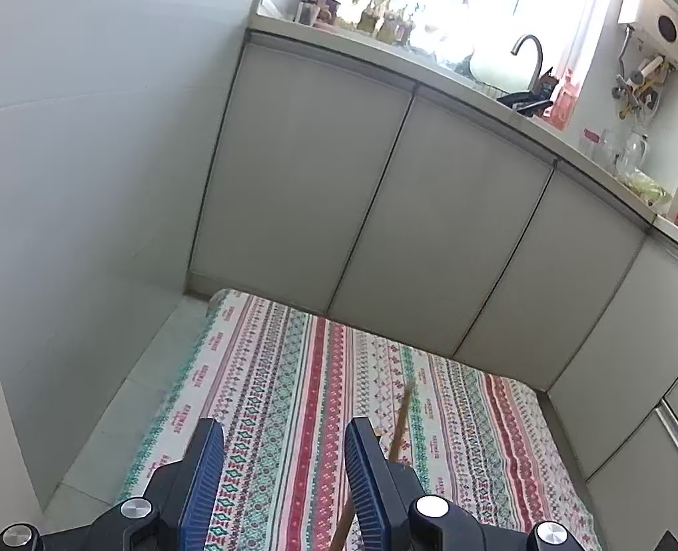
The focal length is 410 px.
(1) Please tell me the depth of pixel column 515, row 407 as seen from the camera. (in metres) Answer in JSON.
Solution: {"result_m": 0.644}
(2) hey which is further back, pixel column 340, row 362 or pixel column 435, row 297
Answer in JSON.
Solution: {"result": "pixel column 435, row 297"}
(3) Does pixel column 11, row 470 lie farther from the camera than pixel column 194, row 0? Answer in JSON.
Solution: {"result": false}
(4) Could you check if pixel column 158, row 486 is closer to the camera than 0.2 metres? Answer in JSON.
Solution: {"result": true}
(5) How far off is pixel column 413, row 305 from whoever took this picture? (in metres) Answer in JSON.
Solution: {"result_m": 1.115}
